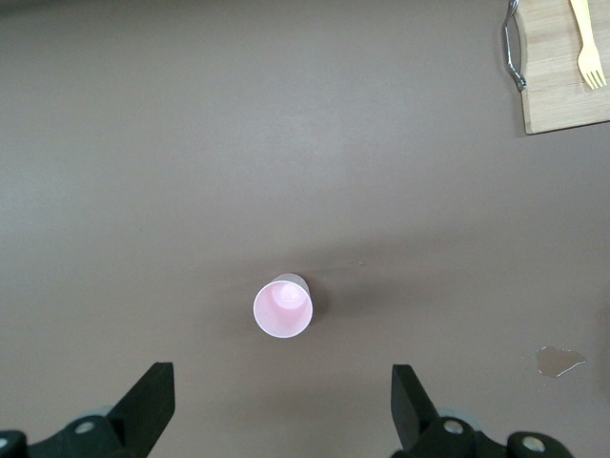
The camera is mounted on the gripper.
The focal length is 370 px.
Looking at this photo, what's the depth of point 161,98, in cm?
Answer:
52 centimeters
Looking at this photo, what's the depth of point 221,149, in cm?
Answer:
53 centimeters
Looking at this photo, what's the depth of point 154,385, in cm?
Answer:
13 centimeters
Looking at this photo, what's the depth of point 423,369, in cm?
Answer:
56 centimeters
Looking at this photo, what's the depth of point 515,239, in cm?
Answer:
53 centimeters
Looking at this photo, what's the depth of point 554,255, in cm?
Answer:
53 centimeters
